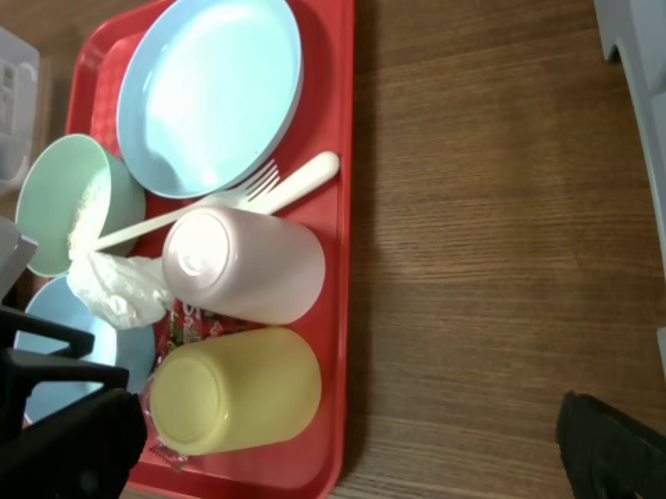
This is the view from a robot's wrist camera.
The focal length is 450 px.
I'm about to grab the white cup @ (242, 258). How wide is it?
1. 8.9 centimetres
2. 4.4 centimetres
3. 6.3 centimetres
3. 6.3 centimetres
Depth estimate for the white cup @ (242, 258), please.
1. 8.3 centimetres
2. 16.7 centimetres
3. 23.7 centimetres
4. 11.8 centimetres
3. 23.7 centimetres
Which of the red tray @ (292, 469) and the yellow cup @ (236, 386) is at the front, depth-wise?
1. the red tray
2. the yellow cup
2. the yellow cup
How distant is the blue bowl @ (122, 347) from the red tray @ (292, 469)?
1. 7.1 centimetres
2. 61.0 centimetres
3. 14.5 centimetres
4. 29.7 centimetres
3. 14.5 centimetres
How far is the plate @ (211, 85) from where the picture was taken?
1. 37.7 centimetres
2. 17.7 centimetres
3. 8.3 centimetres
1. 37.7 centimetres
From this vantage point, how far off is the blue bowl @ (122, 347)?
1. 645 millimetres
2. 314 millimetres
2. 314 millimetres
